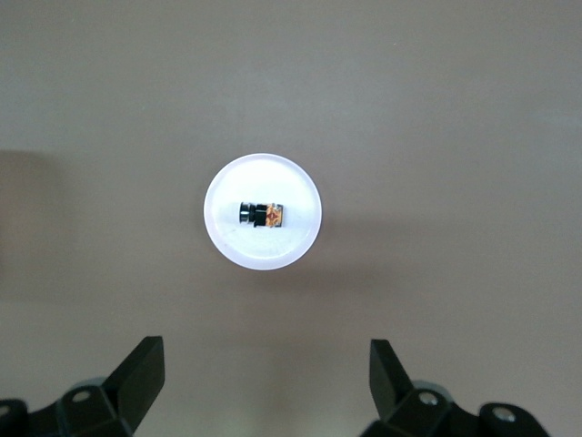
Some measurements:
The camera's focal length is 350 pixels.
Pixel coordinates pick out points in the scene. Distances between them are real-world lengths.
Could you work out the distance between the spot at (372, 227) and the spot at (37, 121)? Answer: approx 56.1 centimetres
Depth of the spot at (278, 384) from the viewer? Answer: Maybe 62.4 centimetres.
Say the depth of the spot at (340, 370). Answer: Roughly 61.7 centimetres from the viewpoint.
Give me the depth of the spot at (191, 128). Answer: Roughly 55.2 centimetres from the viewpoint.
